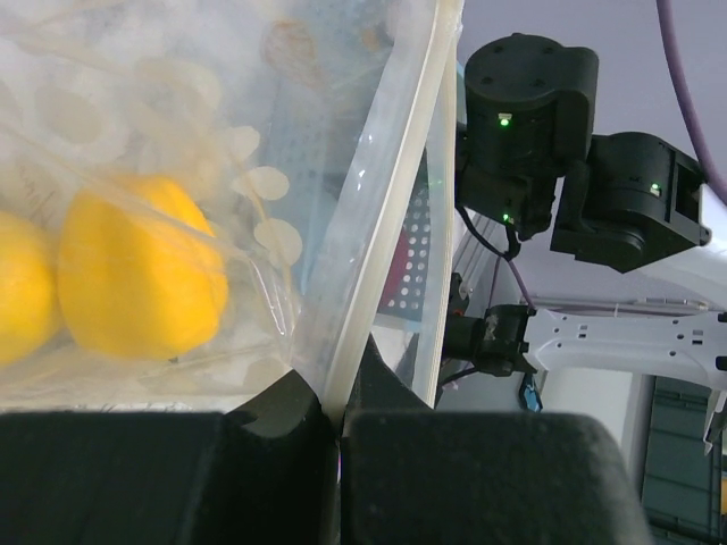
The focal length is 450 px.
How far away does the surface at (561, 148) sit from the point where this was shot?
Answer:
260 millimeters.
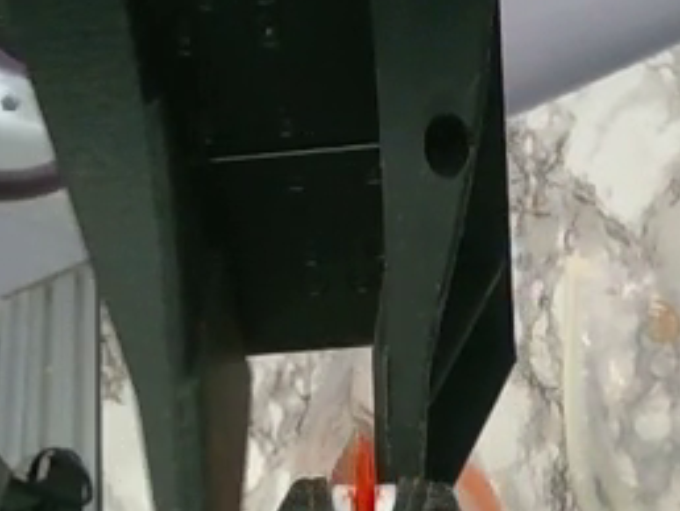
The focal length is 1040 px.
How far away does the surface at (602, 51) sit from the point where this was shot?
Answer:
788 millimeters.
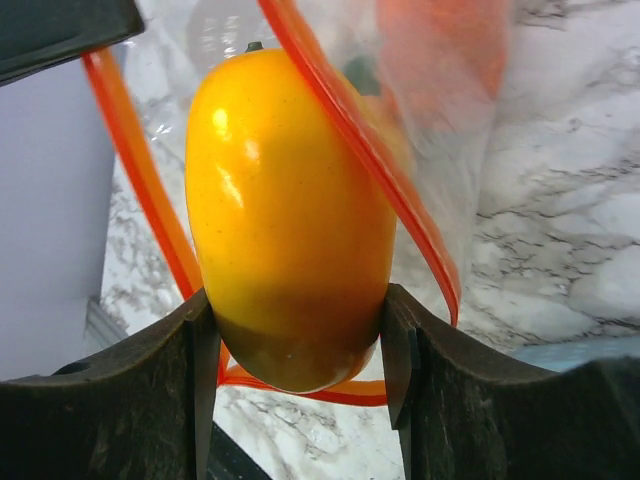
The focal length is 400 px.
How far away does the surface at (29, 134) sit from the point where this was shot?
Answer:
588 millimeters.
